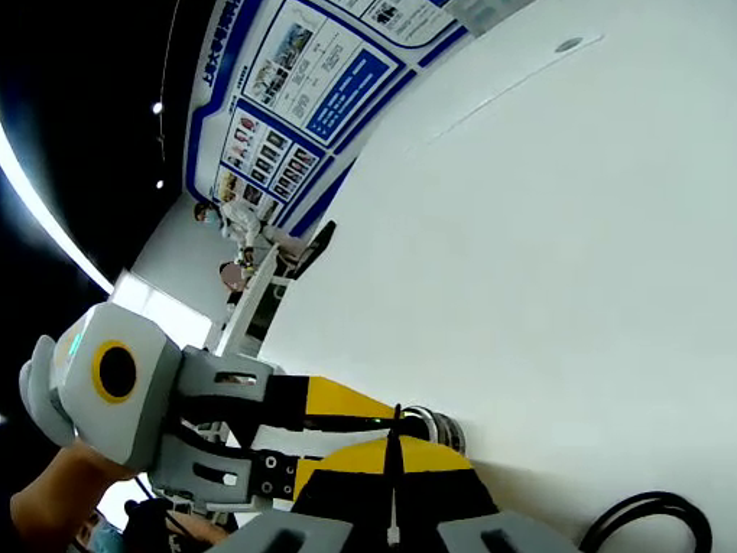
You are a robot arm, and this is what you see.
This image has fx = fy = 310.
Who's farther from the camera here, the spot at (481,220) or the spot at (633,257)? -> The spot at (481,220)
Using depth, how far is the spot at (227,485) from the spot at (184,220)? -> 477.6 cm
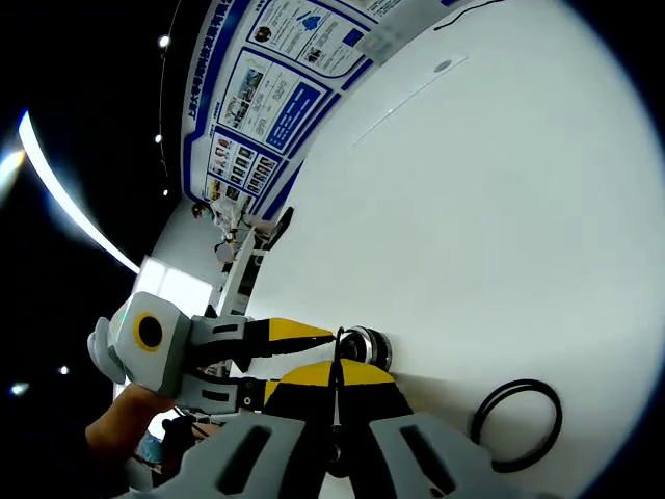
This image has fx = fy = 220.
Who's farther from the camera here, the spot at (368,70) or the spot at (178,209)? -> The spot at (178,209)
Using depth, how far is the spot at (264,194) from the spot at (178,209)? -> 212.0 cm
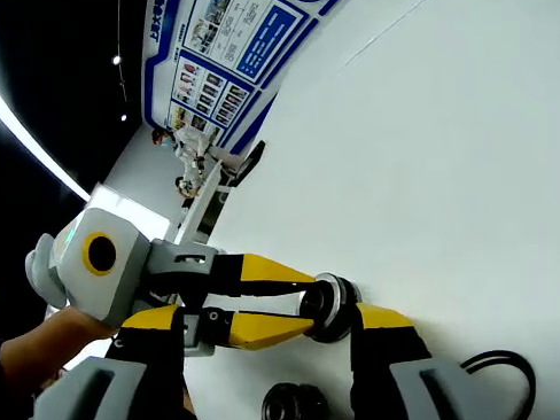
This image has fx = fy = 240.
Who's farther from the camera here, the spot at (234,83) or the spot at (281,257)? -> The spot at (234,83)
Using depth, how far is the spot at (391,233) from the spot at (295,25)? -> 237.4 cm
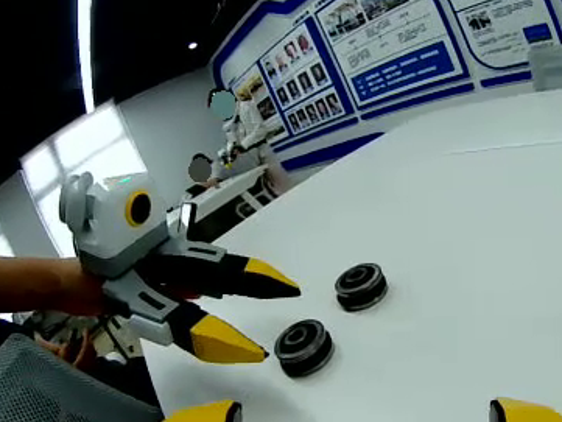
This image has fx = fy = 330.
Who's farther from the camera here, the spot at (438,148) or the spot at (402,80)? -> The spot at (402,80)
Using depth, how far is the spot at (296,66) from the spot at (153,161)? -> 222.4 cm
